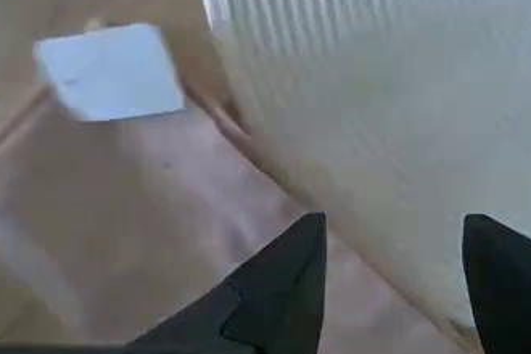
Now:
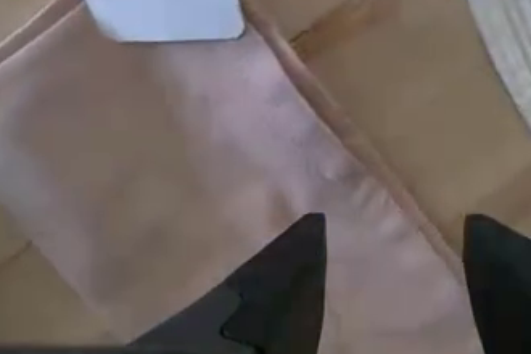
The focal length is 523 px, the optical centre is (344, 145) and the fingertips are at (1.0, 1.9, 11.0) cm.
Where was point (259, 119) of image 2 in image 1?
[208, 172]
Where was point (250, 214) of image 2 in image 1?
[212, 251]
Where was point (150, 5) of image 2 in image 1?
[109, 90]
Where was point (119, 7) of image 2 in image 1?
[86, 94]
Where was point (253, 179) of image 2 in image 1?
[211, 221]
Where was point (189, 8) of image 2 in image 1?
[136, 92]
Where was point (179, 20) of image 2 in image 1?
[130, 101]
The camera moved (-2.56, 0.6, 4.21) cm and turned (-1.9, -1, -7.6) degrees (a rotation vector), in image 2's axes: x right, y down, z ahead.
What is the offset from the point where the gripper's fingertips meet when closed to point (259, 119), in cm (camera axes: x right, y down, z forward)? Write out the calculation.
In image 1: (208, 172)
Lens distortion: small
Corrected for the turn = (208, 172) rotated by (1.9, 1, 7.6) degrees = (217, 137)
Parallax in x = 217 − 259 = -42 px
Pixels from centre = 217 − 344 = -127 px
Depth = (focal length × move right − pixels from centre × move ahead) / parallax = (523 × (-2.56) − (-127) × 4.21) / (-42) = (-1338.88 − (-534.67)) / (-42) = -804.21 / (-42) = 19.1 cm
Right of the camera = (x − centre x) × depth / focal length = (259 − 344) × 19.1 / 523 = -3.1 cm
Down from the camera = (y − centre y) × depth / focal length = (119 − 145) × 19.1 / 523 = -0.9 cm
Offset = (right, down, depth) − fingertips = (-3.1, -0.9, 19.1) − (1.0, 1.9, 11.0) = (-4.1, -2.8, 8.1) cm
Is that point where the fingertips would close? no
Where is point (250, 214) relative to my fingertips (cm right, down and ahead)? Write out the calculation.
In image 1: (212, 251)
Lens distortion: small
Corrected for the turn = (212, 251) rotated by (1.9, 1, 7.6) degrees = (211, 215)
Parallax in x = 211 − 250 = -39 px
Pixels from centre = 211 − 344 = -133 px
Depth = (focal length × move right − pixels from centre × move ahead) / parallax = (523 × (-2.56) − (-133) × 4.21) / (-39) = (-1338.88 − (-559.93)) / (-39) = -778.95 / (-39) = 20.0 cm
Right of the camera = (x − centre x) × depth / focal length = (250 − 344) × 20.0 / 523 = -3.6 cm
Down from the camera = (y − centre y) × depth / focal length = (214 − 145) × 20.0 / 523 = 2.6 cm
Offset = (right, down, depth) − fingertips = (-3.6, 2.6, 20.0) − (1.0, 1.9, 11.0) = (-4.6, 0.7, 9.0) cm
Is that point where the fingertips would close? no
